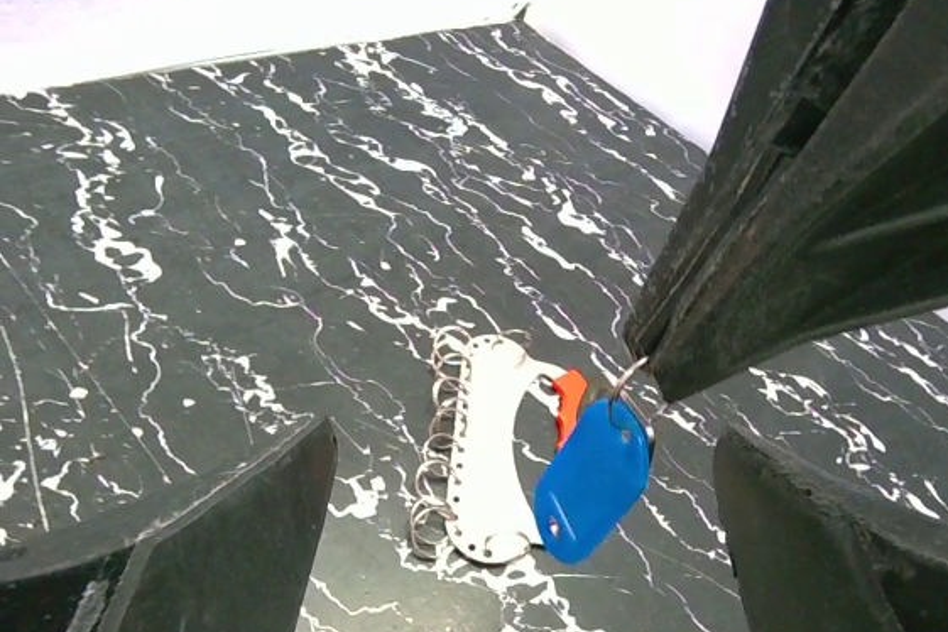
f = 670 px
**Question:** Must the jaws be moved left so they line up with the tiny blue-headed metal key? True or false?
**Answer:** false

